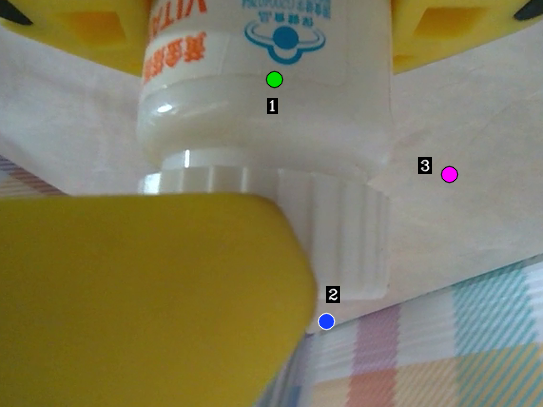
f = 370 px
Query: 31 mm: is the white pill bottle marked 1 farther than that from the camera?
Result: yes
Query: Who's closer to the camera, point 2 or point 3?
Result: The closer one is point 3.
